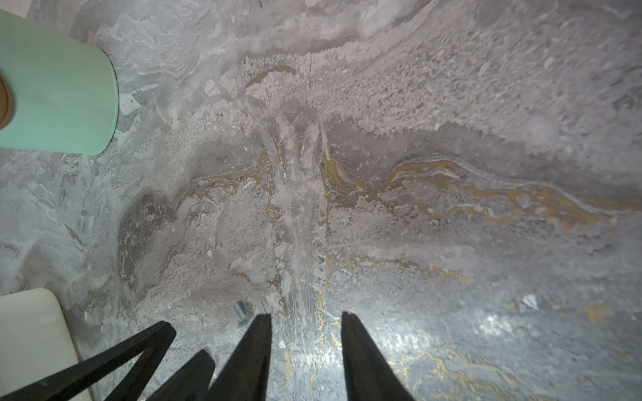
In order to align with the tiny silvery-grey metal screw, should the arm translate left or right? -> left
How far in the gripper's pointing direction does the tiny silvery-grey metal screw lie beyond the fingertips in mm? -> 54
